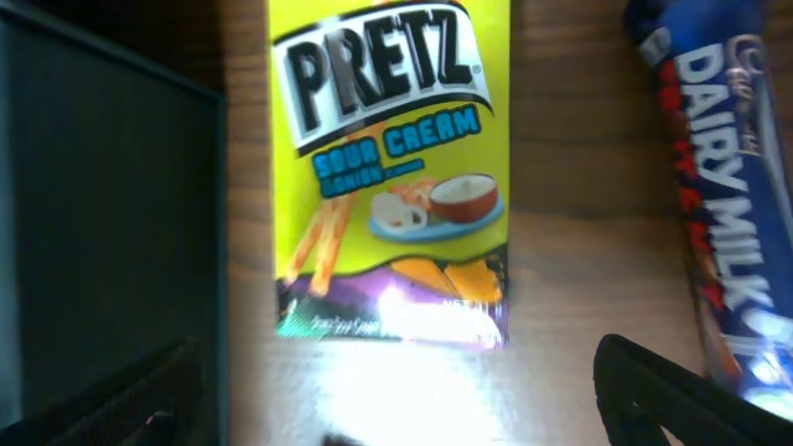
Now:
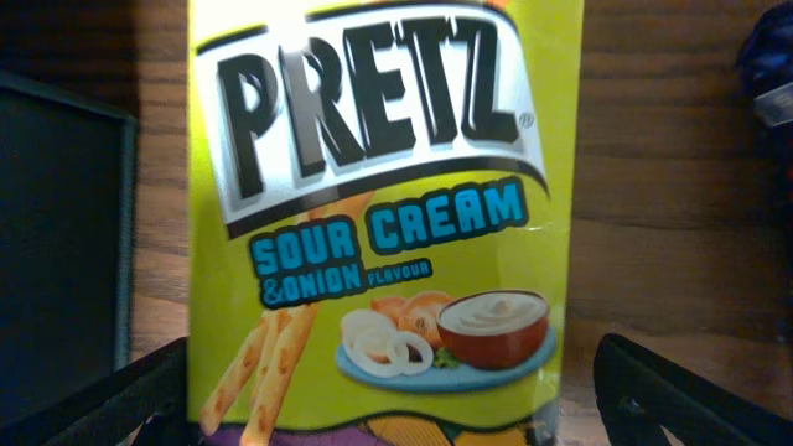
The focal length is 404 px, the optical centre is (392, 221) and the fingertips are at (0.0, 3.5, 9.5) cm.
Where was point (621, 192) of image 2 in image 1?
[556, 121]
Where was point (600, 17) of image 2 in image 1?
[536, 2]
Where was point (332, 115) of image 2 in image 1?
[359, 76]
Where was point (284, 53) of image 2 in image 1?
[328, 40]
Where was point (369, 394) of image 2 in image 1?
[389, 246]
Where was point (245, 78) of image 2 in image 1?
[305, 57]
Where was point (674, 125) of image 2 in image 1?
[588, 73]
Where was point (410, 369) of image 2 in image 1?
[414, 228]
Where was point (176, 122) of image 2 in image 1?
[252, 97]
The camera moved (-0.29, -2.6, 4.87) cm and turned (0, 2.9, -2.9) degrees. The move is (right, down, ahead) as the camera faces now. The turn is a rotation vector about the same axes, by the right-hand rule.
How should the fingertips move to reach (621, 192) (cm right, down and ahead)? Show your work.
Match in image 1: (556, 121)
Lens distortion: small
Without the rotation = (556, 121) rotated by (0, -2.9, 2.9) degrees = (537, 131)
Disparity in x = 537 - 621 = -84 px
Pixels from centre = 537 - 392 = 145 px
Depth = (focal length · move right - pixels from centre · move ahead) / disparity = (404 · (-0.29) - 145 · 4.87) / (-84) = (-117.16 - 706.15) / (-84) = -823.31 / (-84) = 9.8 cm
Right of the camera = (x - centre x) · depth / focal length = (621 - 392) · 9.8 / 404 = 5.6 cm
Down from the camera = (y - centre y) · depth / focal length = (192 - 221) · 9.8 / 404 = -0.7 cm
From the fingertips = (right, down, depth) - fingertips = (5.6, -0.7, 9.8) - (0.0, 3.5, 9.5) = (5.6, -4.2, 0.3) cm
Between the fingers? no
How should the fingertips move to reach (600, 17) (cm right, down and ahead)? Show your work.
Match in image 1: (536, 2)
Lens distortion: small
Without the rotation = (536, 2) rotated by (0, -2.9, 2.9) degrees = (524, 13)
Disparity in x = 524 - 600 = -76 px
Pixels from centre = 524 - 392 = 132 px
Depth = (focal length · move right - pixels from centre · move ahead) / disparity = (404 · (-0.29) - 132 · 4.87) / (-76) = (-117.16 - 642.84) / (-76) = -760 / (-76) = 10.0 cm
Right of the camera = (x - centre x) · depth / focal length = (600 - 392) · 10.0 / 404 = 5.1 cm
Down from the camera = (y - centre y) · depth / focal length = (17 - 221) · 10.0 / 404 = -5.0 cm
From the fingertips = (right, down, depth) - fingertips = (5.1, -5.0, 10.0) - (0.0, 3.5, 9.5) = (5.1, -8.5, 0.5) cm
Between the fingers? no
